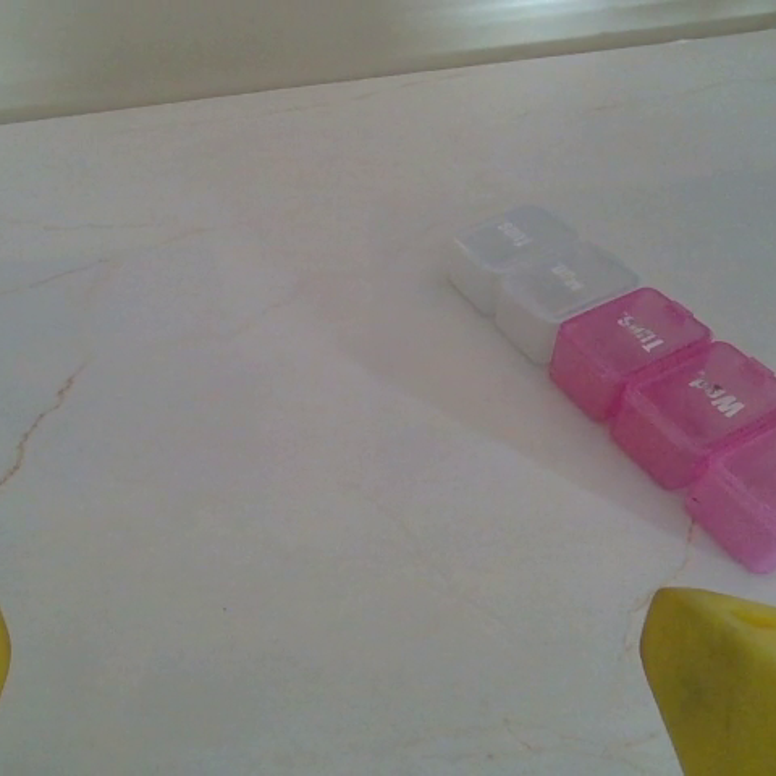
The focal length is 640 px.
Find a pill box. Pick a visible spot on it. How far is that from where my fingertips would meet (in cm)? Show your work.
Where the fingertips would meet: at (321, 623), depth ~ 9.4 cm
Pill box: at (650, 388), depth ~ 17.5 cm
Ahead = object depth - fingertip depth = 17.5 - 9.4 = 8.1 cm
Right of the fingertips ~ 9.2 cm
Down from the fingertips ~ -3.4 cm
Total distance = sqrt(ahead**2 + right**2 + down**2) = sqrt(8.1**2 + 9.2**2 + (-3.4)**2) = 12.7 cm
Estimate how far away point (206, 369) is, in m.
0.23
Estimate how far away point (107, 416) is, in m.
0.21
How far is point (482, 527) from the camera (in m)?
0.17
